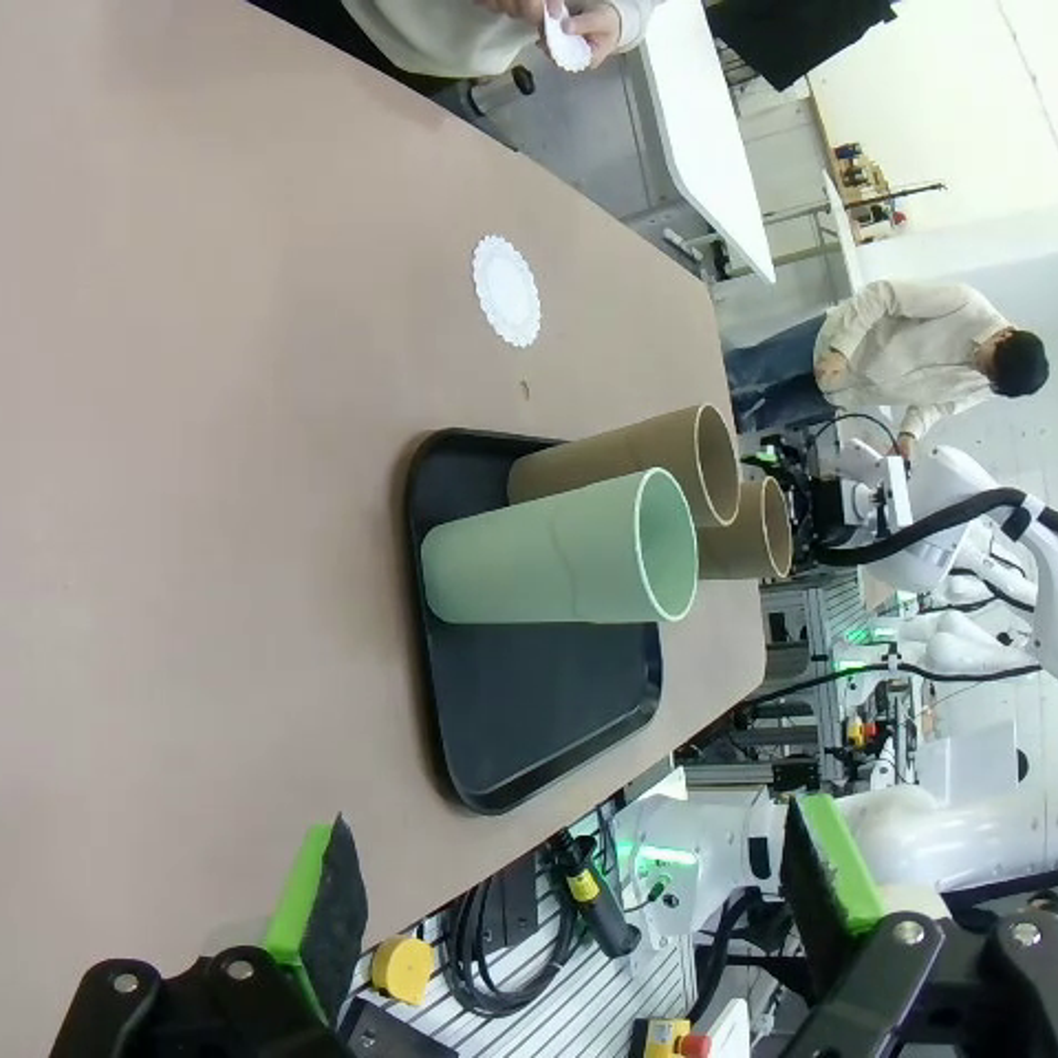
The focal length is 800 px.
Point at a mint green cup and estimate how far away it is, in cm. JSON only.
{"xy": [600, 552], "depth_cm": 42.0}
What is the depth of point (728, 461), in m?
0.57
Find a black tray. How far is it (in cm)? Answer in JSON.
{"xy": [532, 699], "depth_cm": 59.0}
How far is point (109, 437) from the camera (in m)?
0.33
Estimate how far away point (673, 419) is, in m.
0.53
